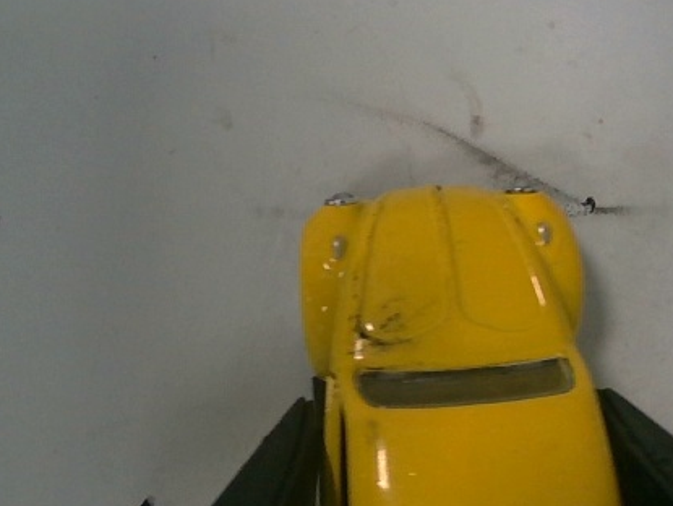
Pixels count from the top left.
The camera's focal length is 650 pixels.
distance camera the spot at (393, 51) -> 0.145 m
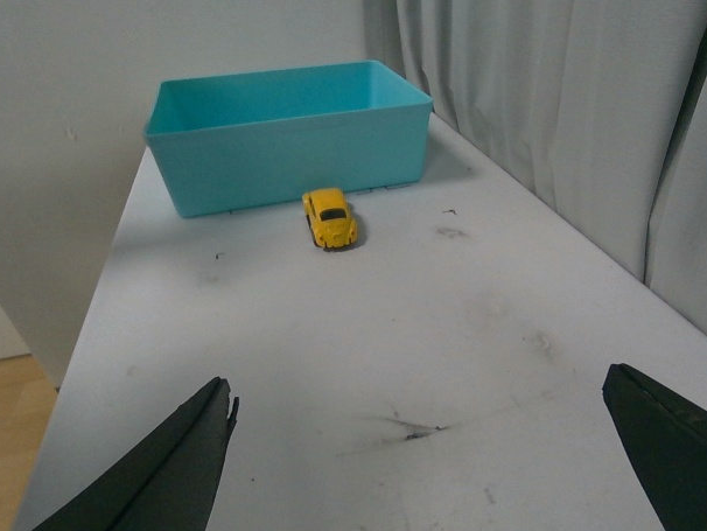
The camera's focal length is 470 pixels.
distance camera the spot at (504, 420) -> 0.302 m
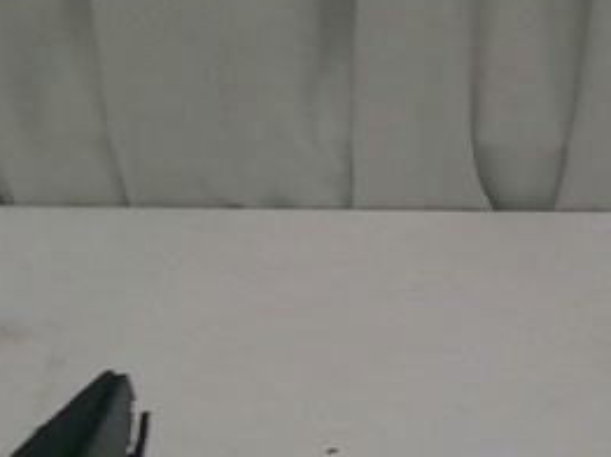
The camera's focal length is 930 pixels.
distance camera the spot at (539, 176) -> 0.582 m
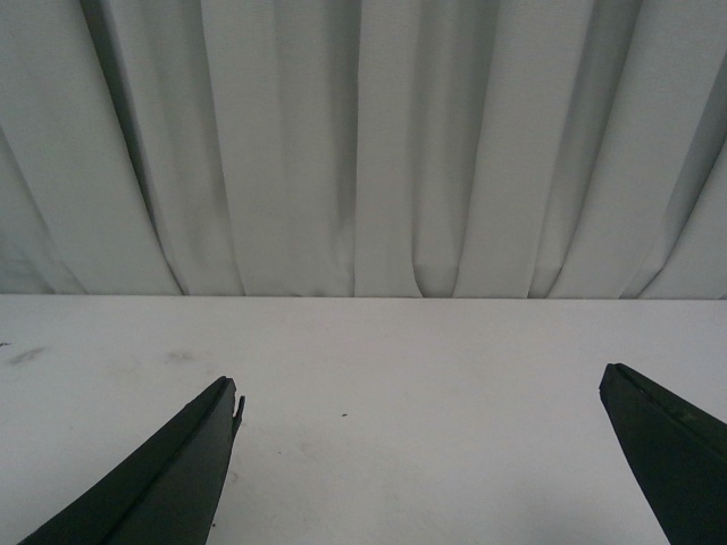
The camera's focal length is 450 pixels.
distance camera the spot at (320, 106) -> 0.455 m
